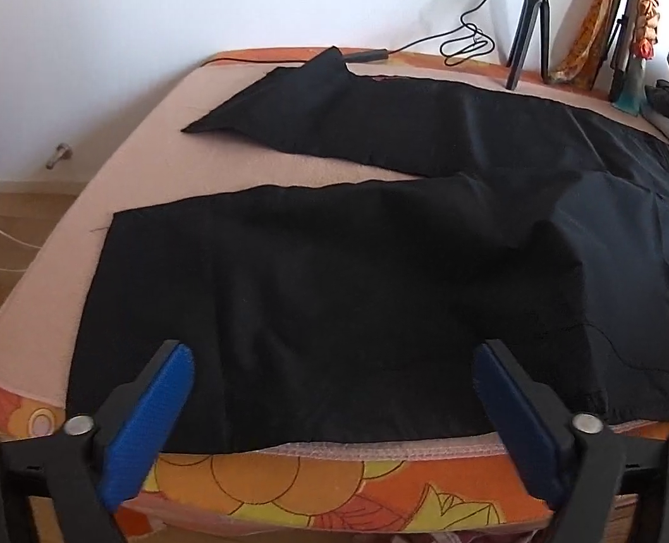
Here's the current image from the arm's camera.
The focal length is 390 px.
What is the distance between the camera and the surface at <86, 321>? Answer in a sentence.
The distance from the camera to the surface at <86, 321> comes out to 21 cm.

What is the distance between the camera and the surface at <498, 134>? Answer in a sentence.
The distance from the camera to the surface at <498, 134> comes out to 35 cm.

What is the distance between the camera and the surface at <359, 275>? Answer in a sentence.
The distance from the camera to the surface at <359, 275> comes out to 23 cm.

What is the distance between the camera and the surface at <523, 143>? Answer in a sentence.
The distance from the camera to the surface at <523, 143> comes out to 35 cm.

What is the distance between the camera and the surface at <203, 10>? Answer in a sentence.
The distance from the camera to the surface at <203, 10> comes out to 51 cm.

